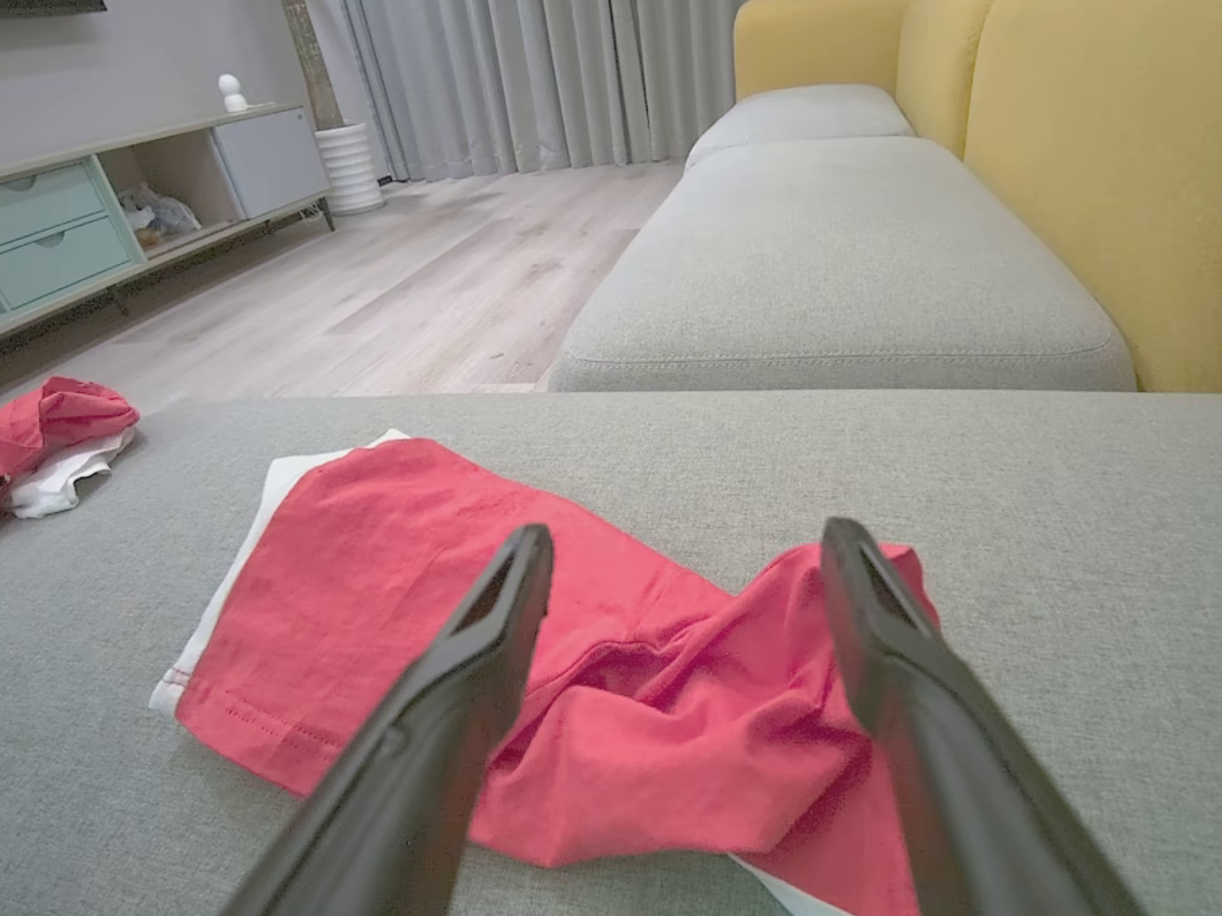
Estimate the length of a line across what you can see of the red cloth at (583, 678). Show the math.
Actual span ≈ 12.2 cm
Edges: (533, 863), (623, 533)
Apparent span = √((623 − 533)² + (863 − 533)²) = 342 px
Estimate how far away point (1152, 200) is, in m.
0.606
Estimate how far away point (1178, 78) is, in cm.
56.7
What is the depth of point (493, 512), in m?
0.294
